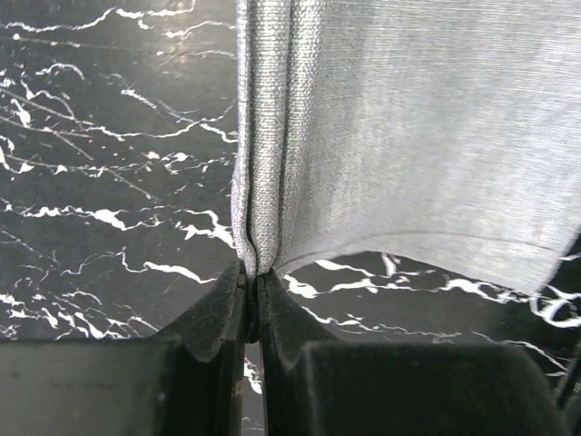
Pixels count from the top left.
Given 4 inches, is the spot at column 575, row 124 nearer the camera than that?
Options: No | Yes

No

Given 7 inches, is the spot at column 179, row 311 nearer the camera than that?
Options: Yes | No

No

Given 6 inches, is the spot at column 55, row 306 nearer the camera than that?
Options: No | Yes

No

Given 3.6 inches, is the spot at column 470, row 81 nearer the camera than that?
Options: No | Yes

No

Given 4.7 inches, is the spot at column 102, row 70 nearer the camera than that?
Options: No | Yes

No

